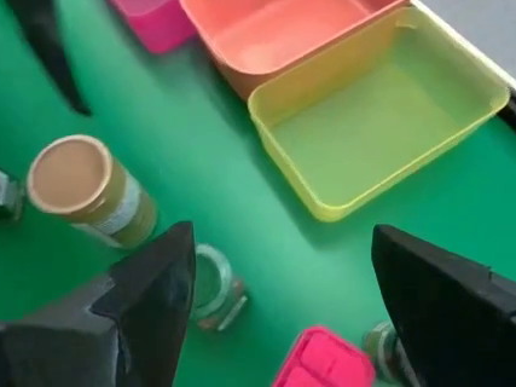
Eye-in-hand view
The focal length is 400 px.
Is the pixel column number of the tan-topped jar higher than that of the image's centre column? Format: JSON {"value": "no"}
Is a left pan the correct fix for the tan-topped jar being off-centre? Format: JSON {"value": "yes"}
